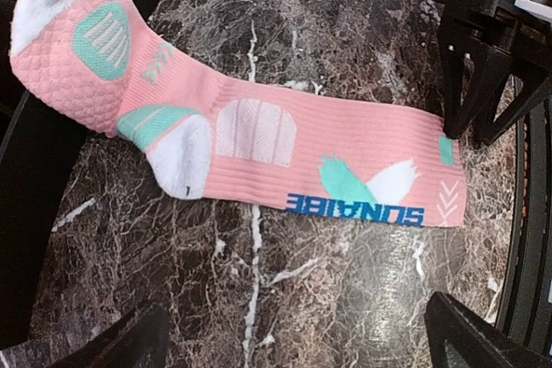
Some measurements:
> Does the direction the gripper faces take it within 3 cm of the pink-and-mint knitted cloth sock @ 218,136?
No
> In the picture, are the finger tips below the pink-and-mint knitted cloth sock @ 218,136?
Yes
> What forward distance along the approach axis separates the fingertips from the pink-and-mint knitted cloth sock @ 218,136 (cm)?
12.8 cm
